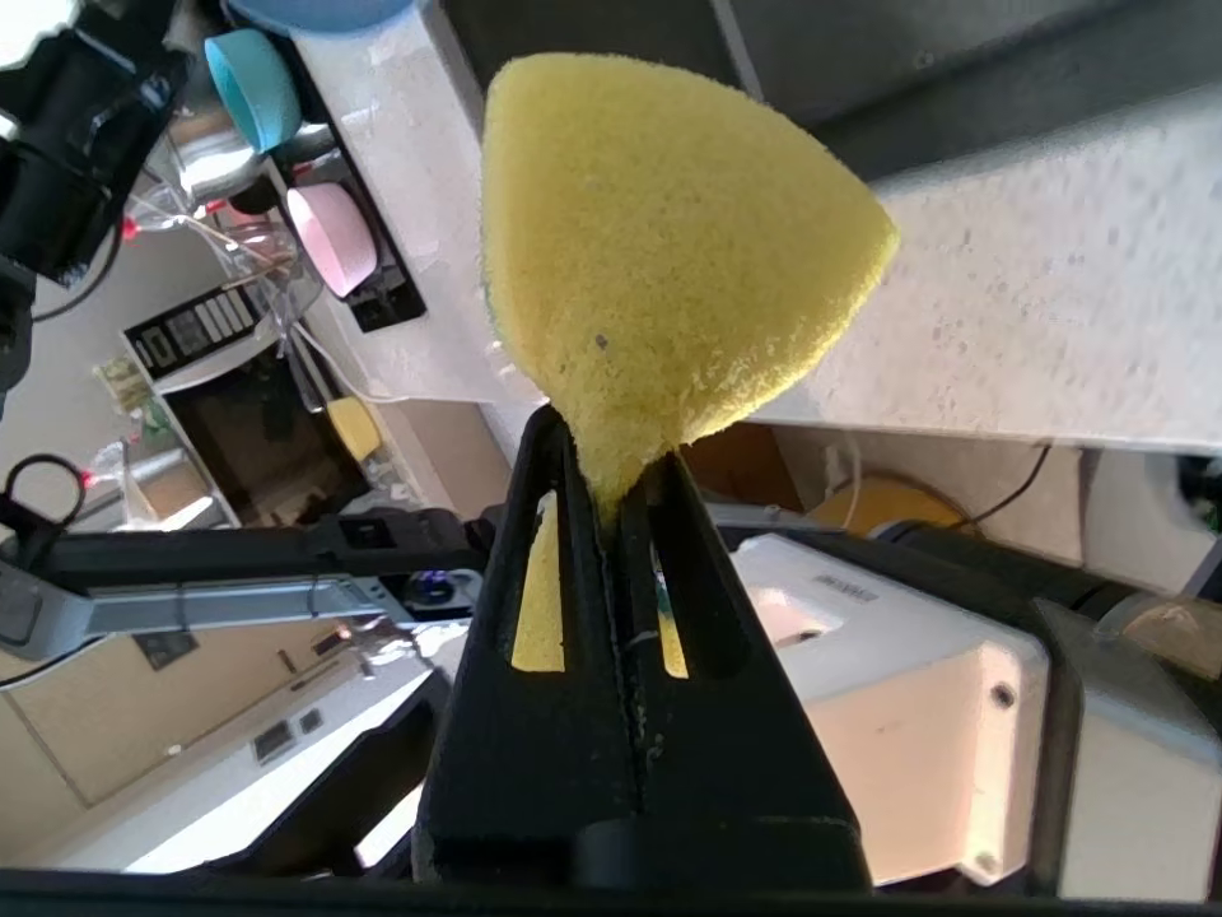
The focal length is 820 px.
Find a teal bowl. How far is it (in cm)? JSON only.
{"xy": [245, 61], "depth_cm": 81.1}
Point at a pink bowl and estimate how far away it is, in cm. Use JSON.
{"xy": [325, 214], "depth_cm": 86.1}
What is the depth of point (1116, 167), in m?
0.236
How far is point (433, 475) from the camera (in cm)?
133.6
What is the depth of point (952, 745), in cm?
38.4
